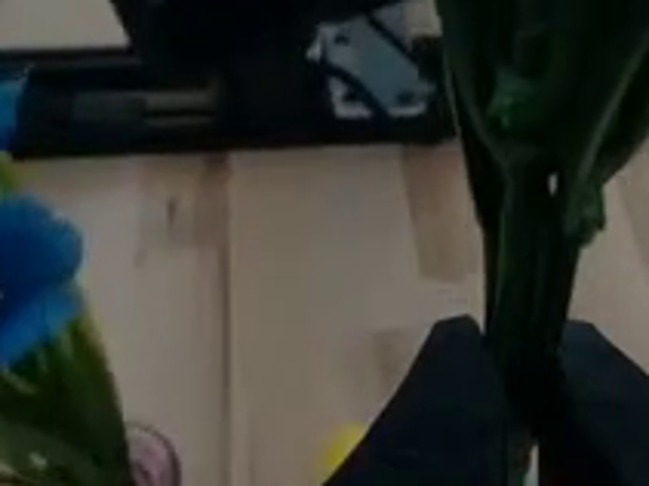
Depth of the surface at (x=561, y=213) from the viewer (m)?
Looks like 0.085 metres.
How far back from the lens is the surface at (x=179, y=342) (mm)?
Roughly 456 millimetres.
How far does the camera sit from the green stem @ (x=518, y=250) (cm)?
That's 8.8 centimetres.
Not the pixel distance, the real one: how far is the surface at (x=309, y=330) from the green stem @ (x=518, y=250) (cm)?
Roughly 37.3 centimetres in a straight line.
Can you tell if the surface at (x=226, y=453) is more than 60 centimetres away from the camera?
nope
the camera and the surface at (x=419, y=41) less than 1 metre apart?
yep
